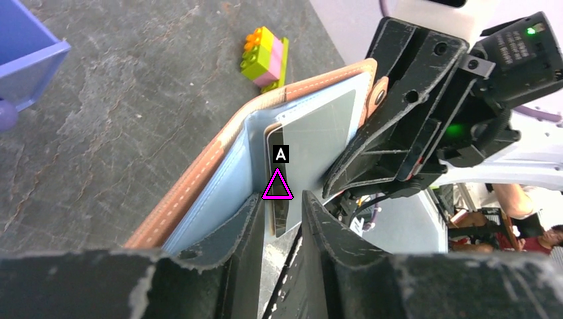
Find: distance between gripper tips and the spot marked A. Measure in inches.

0.7 inches

